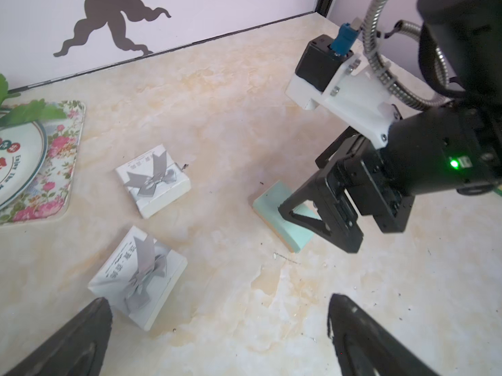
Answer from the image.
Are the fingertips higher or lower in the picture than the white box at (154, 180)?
Lower
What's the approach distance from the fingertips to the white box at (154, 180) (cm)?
20.5 cm
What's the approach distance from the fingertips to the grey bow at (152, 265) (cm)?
11.4 cm
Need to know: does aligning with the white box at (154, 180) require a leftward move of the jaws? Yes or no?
Yes
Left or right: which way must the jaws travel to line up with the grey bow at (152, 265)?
Left
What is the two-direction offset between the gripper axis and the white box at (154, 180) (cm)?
8.2 cm left / 4.5 cm down
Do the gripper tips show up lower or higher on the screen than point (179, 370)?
Higher
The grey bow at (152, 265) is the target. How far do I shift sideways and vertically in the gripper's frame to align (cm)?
6.8 cm left / 9.3 cm down
